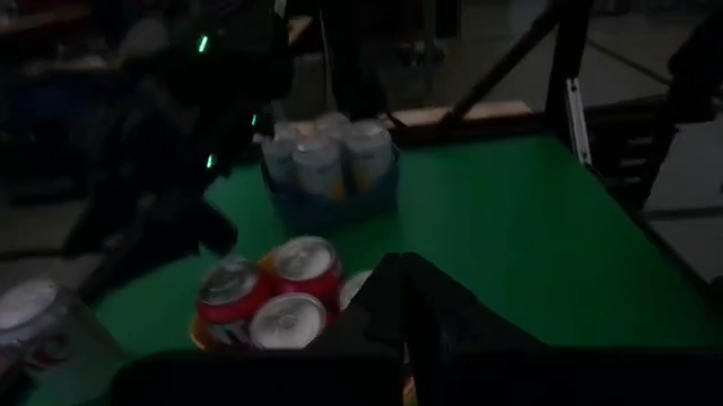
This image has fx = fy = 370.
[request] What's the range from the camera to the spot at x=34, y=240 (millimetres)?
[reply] The depth is 2230 mm.
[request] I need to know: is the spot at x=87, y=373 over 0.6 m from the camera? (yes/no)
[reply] no
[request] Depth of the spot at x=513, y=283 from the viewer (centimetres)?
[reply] About 42.7 cm from the camera.
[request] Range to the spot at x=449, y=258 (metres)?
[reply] Its depth is about 0.472 m.
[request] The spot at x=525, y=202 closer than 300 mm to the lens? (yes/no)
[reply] no
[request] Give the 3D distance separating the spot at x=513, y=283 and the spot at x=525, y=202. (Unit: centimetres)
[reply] Just about 16.6 cm.
